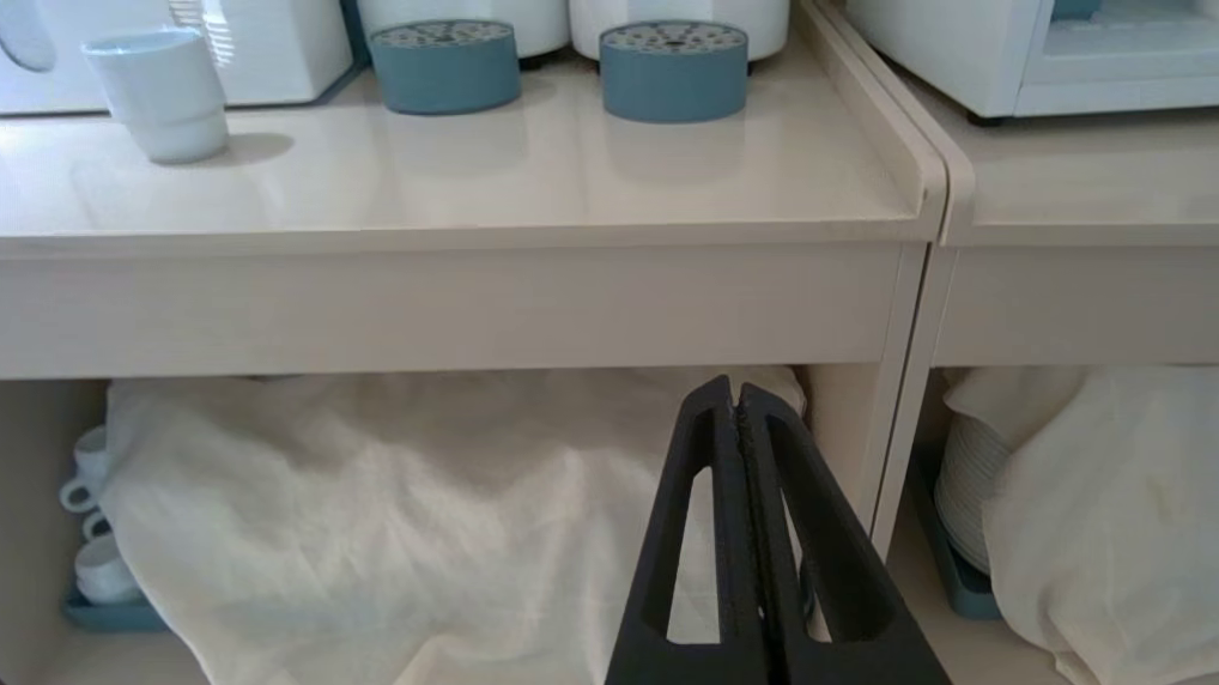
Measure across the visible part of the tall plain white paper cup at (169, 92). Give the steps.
Real span ≈ 7.3 cm
Opposite edges: (110, 112), (217, 76)
Apparent span = √((217 - 110)² + (112 - 76)²) = 113 px
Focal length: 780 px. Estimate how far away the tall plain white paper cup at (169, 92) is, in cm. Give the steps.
Distance from the camera = focal length × real span / apparent span = 780 × 7.3 / 113 = 50.4 cm
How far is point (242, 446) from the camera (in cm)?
78.0
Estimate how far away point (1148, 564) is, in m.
0.75
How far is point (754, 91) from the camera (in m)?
0.67
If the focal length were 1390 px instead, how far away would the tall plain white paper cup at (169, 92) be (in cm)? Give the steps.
Distance from the camera = focal length × real span / apparent span = 1390 × 7.3 / 113 = 89.8 cm
